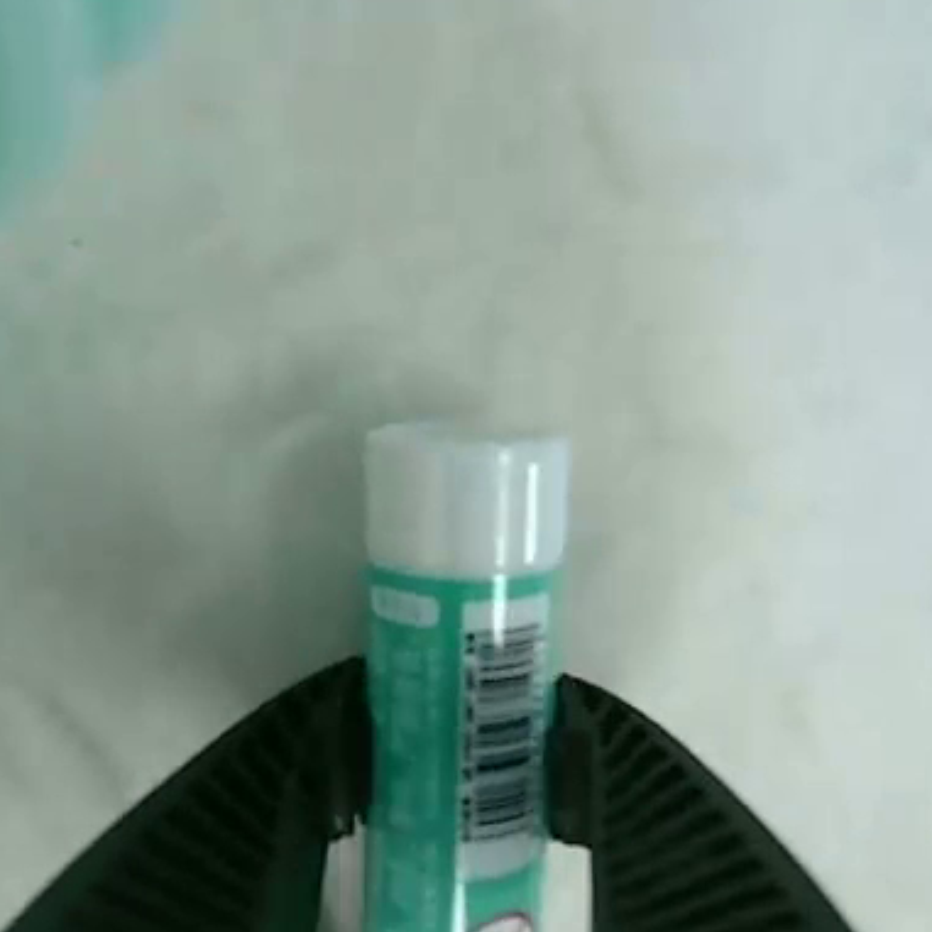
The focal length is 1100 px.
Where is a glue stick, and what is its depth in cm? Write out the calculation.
Pixel: (468, 507)
Opposite edges: (376, 770), (542, 771)
Size in the image = √((542 − 376)² + (771 − 770)²) = 166 px
True size ≈ 1.8 cm
Depth = focal length × true size / size in the image = 1100 × 1.8 / 166 = 11.9 cm
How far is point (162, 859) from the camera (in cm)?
9.6
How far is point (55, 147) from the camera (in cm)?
12.1
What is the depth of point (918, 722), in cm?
15.0
